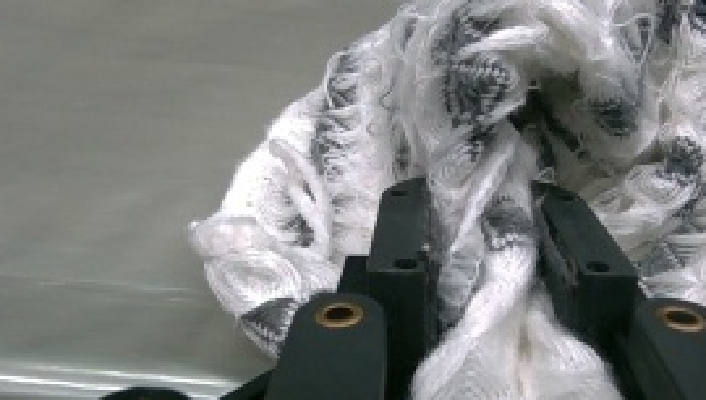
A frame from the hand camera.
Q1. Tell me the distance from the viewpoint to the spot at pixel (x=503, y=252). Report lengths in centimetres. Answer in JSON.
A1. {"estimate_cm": 8.6}

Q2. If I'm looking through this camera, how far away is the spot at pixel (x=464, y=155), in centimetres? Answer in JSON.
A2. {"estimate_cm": 9.5}

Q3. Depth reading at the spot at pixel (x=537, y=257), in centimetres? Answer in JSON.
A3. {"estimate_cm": 8.7}

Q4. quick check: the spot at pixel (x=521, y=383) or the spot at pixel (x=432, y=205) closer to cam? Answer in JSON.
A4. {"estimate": "spot at pixel (x=521, y=383)"}

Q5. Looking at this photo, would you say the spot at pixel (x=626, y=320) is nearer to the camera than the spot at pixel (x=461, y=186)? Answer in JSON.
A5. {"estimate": true}

